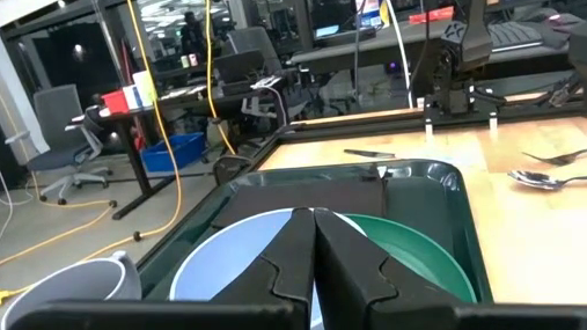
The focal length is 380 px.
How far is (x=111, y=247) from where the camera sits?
235.9 cm

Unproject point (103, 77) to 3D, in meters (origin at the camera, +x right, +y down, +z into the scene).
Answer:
(-2.056, -0.952, 3.946)

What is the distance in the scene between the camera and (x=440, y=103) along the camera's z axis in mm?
777

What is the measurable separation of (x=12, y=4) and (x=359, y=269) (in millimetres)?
5080

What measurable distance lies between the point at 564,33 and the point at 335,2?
229.3 centimetres

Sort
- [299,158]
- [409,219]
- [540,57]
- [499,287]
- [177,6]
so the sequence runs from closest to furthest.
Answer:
[499,287] → [409,219] → [299,158] → [540,57] → [177,6]

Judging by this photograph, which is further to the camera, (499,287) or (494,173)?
(494,173)

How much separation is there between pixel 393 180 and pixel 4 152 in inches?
188.51

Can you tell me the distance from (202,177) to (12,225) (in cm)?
166.9

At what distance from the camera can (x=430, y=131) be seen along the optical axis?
739 mm

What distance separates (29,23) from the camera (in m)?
3.947

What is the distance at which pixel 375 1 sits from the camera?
1.484m

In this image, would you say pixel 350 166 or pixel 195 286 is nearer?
pixel 195 286

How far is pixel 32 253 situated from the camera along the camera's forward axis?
2514 millimetres

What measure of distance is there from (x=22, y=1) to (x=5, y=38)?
58.0 centimetres

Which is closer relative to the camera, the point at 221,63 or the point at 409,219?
the point at 409,219

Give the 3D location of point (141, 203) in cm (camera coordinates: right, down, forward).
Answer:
(-122.6, 30.8, 297.1)

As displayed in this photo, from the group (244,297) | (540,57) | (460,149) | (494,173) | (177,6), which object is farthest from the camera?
(177,6)

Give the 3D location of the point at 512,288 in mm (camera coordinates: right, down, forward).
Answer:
(187, 106, 326)

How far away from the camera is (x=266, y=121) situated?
11.187 feet

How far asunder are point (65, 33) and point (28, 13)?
40.5 cm

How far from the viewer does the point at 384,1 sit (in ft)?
4.787

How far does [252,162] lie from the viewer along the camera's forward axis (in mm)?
724
